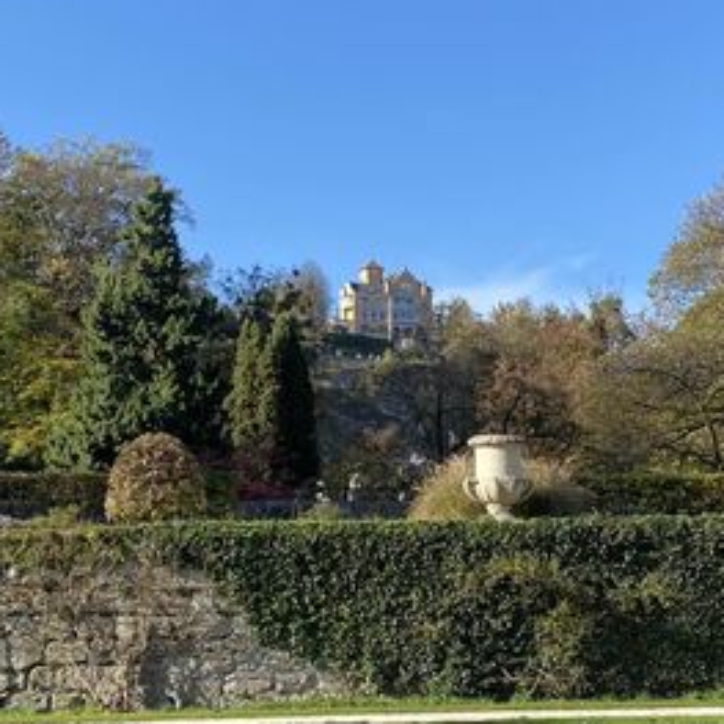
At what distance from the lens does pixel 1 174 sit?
45093mm

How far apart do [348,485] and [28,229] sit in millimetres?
16713

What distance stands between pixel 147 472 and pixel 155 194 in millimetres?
19576

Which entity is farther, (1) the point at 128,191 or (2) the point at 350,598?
(1) the point at 128,191

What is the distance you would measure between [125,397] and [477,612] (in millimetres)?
18714

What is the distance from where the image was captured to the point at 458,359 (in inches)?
1993

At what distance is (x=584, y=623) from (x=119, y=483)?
6266 mm

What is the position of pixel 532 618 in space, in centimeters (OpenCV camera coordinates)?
(198, 296, 1555)

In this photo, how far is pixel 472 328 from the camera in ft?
177

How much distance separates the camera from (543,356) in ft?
157

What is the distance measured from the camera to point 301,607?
52.3 ft

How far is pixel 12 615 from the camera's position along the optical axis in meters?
16.1

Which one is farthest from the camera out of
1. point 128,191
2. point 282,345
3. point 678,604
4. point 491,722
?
point 128,191

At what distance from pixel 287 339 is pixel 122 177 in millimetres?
11416

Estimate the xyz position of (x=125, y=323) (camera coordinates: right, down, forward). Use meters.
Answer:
(-5.69, -0.88, 33.65)

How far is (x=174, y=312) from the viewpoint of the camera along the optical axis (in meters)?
33.9

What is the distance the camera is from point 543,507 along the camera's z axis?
18808 mm

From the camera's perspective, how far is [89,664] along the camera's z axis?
52.6ft

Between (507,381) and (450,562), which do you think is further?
(507,381)

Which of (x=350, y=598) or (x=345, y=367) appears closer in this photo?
(x=350, y=598)

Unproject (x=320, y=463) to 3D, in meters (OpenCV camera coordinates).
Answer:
(-1.21, 3.04, 40.54)

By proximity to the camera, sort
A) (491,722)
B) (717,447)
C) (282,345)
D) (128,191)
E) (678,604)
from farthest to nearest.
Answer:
(128,191) > (282,345) > (717,447) > (678,604) > (491,722)

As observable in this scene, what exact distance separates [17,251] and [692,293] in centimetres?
2294
